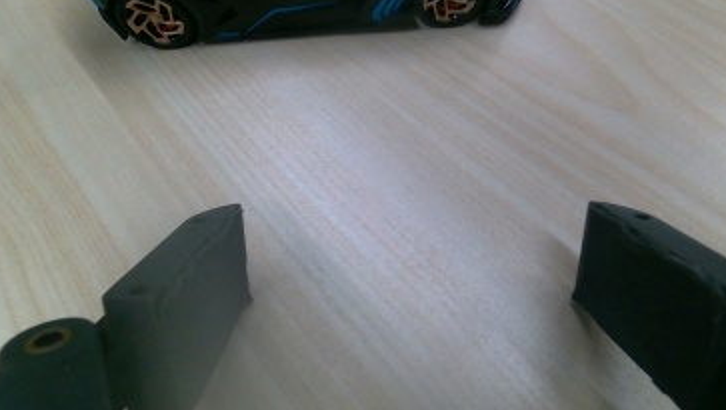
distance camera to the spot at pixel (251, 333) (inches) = 4.0
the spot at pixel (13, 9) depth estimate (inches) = 6.2
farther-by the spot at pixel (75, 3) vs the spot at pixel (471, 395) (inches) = 2.5
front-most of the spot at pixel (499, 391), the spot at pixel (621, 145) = spot at pixel (499, 391)
